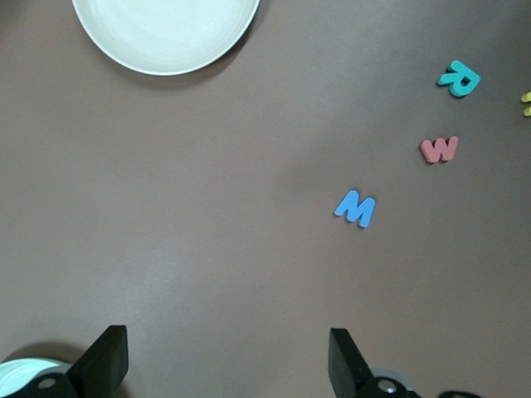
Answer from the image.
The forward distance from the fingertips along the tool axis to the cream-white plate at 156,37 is 223 millimetres.
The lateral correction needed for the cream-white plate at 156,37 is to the left.
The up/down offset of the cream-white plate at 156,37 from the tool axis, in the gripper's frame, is 235 millimetres up.
